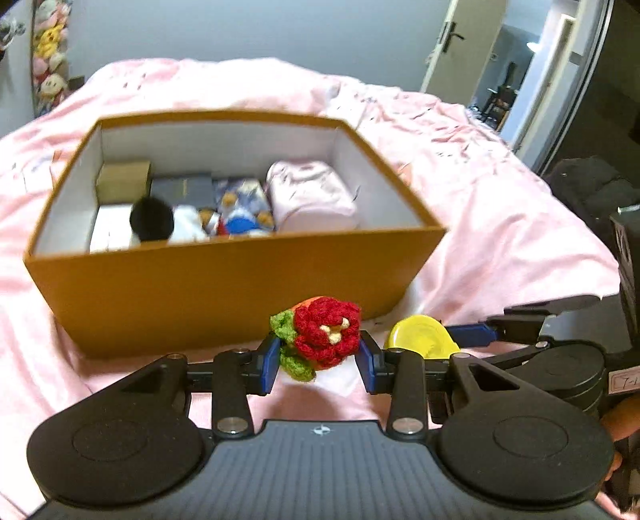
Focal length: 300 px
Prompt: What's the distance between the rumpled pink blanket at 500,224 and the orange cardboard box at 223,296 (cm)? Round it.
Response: about 26 cm

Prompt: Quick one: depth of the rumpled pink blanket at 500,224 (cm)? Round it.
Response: about 26 cm

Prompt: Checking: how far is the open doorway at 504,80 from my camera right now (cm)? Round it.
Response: about 345 cm

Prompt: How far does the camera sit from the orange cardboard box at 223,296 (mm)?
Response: about 180 mm

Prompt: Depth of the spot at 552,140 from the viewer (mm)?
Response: about 1468 mm

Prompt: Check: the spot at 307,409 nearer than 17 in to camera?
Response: yes

